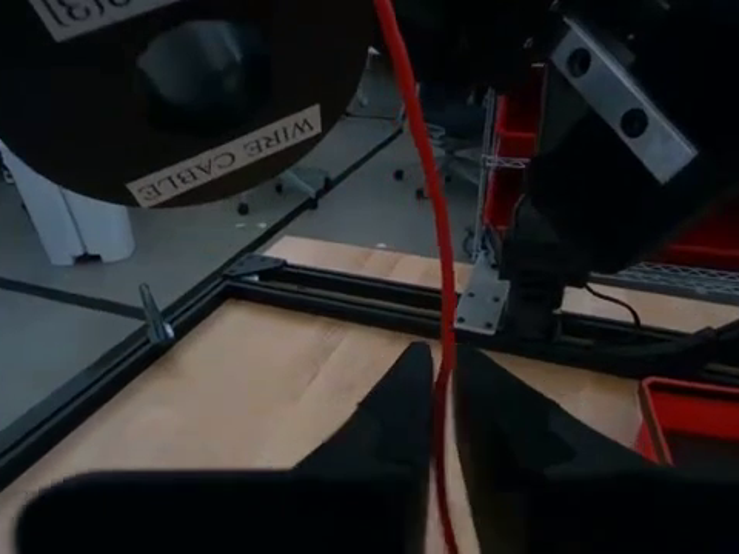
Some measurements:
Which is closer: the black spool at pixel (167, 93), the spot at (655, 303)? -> The black spool at pixel (167, 93)
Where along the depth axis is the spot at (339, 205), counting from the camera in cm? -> 293.7 centimetres
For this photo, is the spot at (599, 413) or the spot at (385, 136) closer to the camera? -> The spot at (599, 413)
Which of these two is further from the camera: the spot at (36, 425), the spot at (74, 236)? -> The spot at (74, 236)
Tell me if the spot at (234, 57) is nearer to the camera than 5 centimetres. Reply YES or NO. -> NO
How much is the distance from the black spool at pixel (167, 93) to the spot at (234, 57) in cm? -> 1.4 centimetres
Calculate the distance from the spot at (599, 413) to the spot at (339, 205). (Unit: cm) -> 258.2 centimetres
